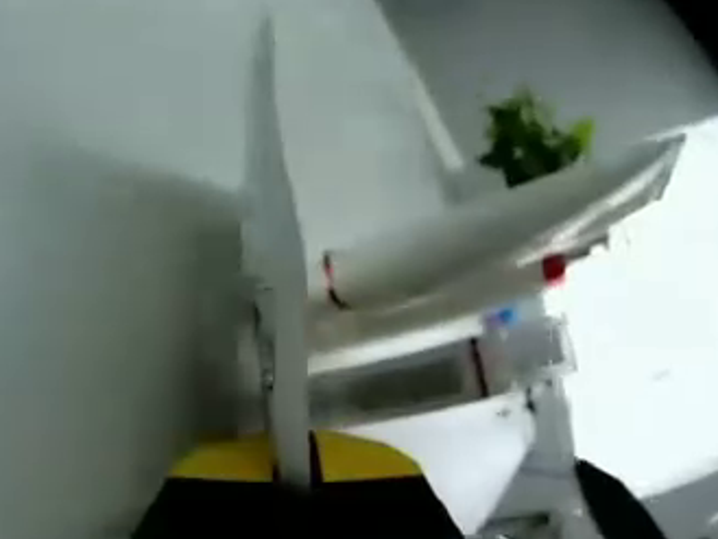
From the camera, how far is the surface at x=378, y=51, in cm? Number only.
74.2
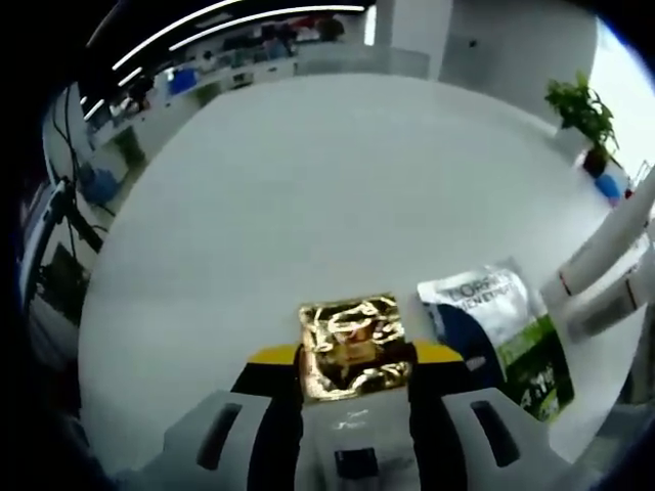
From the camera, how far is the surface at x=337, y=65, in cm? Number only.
71.4
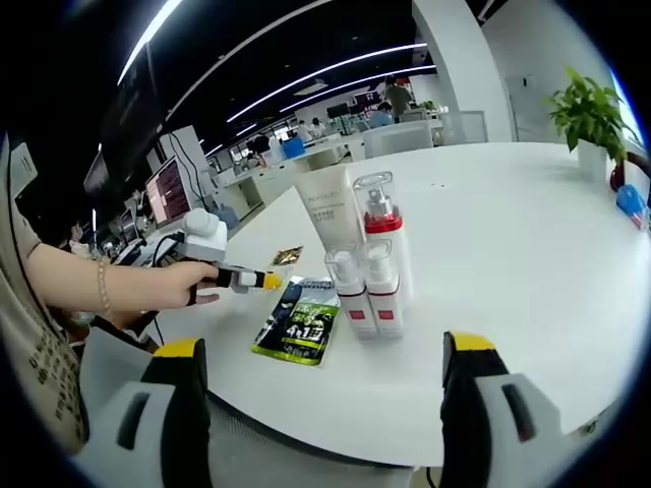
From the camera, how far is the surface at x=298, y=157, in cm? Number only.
262.1
